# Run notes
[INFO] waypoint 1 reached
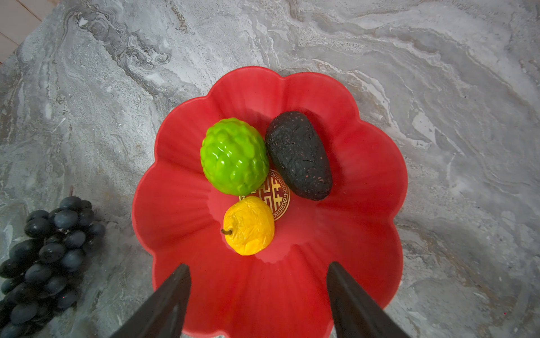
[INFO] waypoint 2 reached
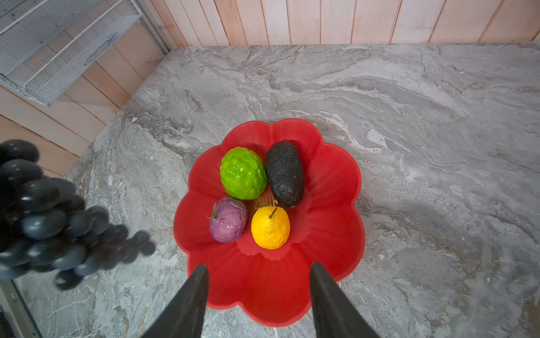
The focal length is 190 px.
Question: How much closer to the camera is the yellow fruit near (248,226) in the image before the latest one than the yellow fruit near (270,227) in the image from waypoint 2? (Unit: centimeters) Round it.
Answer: 6 cm

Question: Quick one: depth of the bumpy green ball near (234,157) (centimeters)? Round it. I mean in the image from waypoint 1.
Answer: approx. 17 cm

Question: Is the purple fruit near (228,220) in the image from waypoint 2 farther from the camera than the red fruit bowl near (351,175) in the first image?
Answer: yep

